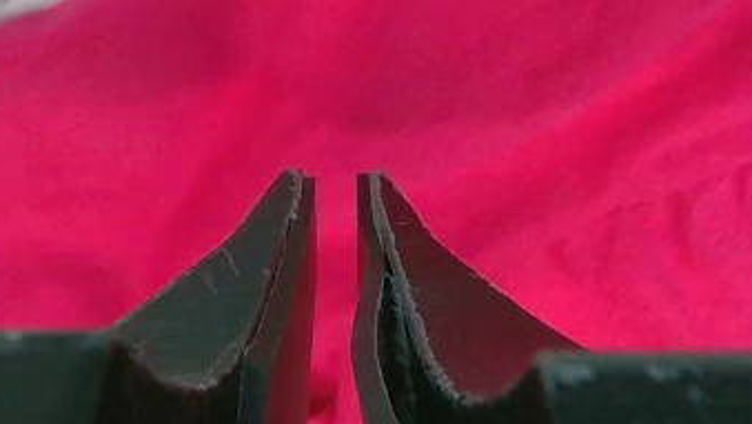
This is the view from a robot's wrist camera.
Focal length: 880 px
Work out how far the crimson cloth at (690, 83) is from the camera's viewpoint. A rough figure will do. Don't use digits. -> eighteen centimetres
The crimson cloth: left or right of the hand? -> right
